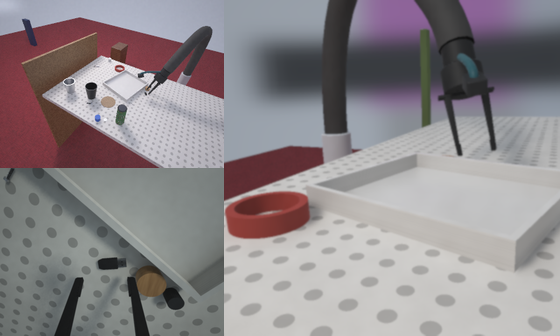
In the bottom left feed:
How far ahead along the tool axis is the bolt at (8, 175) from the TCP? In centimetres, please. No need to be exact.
Roughly 8 cm.
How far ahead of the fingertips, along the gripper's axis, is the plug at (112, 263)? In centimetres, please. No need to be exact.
I'd say 2 cm.
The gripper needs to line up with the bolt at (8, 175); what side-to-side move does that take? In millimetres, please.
About 116 mm left, I think.
